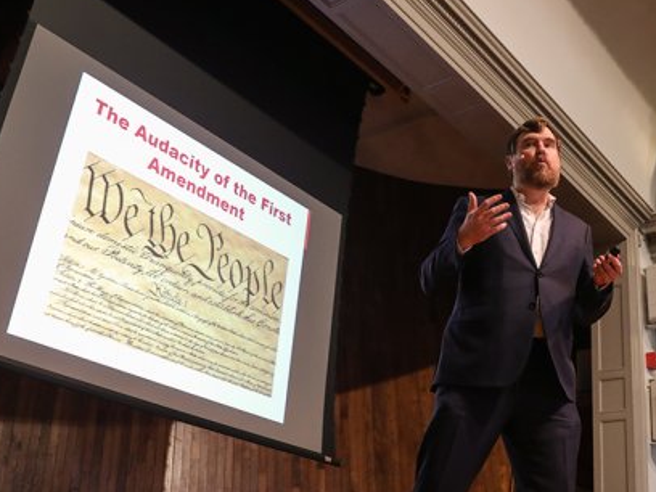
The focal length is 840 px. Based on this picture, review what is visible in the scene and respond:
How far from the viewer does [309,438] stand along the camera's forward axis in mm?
3127

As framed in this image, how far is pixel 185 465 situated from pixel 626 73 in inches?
134

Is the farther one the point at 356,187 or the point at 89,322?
the point at 356,187

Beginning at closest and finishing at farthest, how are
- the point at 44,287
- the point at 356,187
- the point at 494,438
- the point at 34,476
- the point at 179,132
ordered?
the point at 494,438, the point at 44,287, the point at 179,132, the point at 34,476, the point at 356,187

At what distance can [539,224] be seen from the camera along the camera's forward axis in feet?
6.98

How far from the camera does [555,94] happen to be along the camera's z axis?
174 inches

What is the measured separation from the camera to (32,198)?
101 inches

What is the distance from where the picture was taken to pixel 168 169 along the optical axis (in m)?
3.00

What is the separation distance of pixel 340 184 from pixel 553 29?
1553mm

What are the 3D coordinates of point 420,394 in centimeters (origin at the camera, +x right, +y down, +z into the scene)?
(58, 93, 519)

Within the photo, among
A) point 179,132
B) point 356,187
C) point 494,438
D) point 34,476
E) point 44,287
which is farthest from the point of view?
point 356,187

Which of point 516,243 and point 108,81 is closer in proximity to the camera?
point 516,243

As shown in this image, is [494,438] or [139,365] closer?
[494,438]

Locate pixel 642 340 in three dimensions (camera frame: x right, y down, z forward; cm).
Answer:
(189, 57, 486)

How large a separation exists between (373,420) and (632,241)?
1.98m

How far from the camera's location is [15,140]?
8.43 ft

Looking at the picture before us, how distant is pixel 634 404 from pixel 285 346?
96.4 inches

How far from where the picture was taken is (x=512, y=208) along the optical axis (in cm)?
211

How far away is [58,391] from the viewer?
167 inches

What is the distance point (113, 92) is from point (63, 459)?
2018 millimetres

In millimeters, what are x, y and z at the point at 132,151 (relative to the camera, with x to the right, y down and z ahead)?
(-647, -314, 2901)

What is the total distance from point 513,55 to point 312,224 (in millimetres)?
1356

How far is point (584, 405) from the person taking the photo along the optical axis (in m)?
5.46
